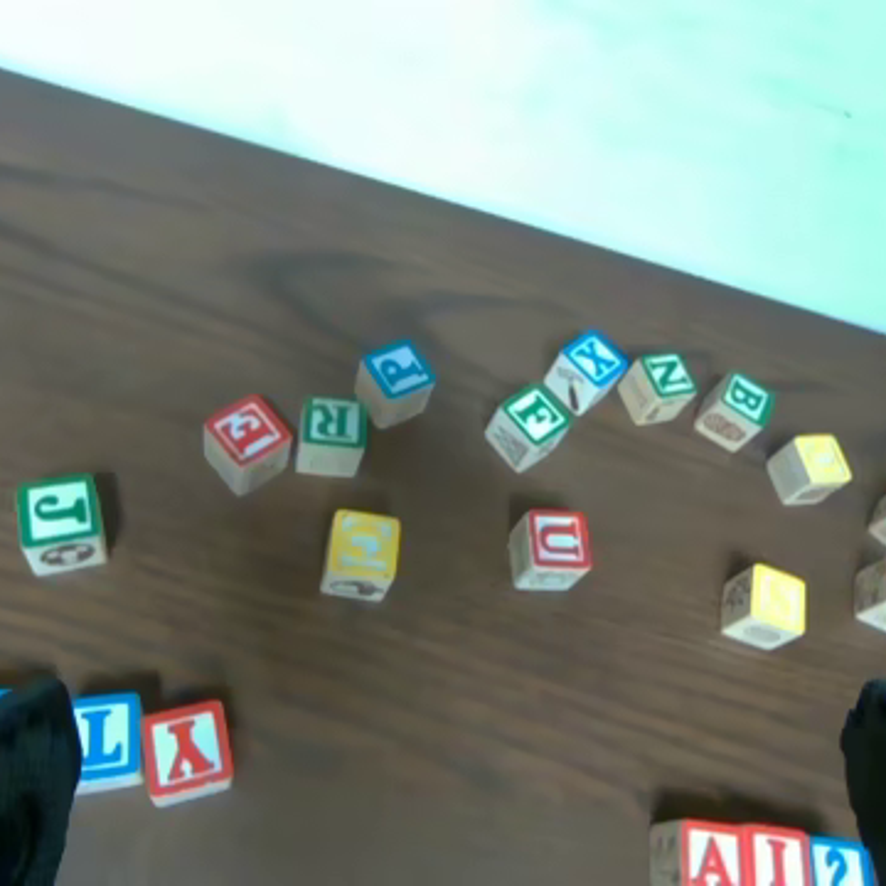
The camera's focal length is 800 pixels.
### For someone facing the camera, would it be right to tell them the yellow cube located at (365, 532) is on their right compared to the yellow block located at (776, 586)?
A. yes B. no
A. yes

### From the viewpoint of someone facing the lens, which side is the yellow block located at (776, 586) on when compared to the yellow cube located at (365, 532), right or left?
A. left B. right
A. left

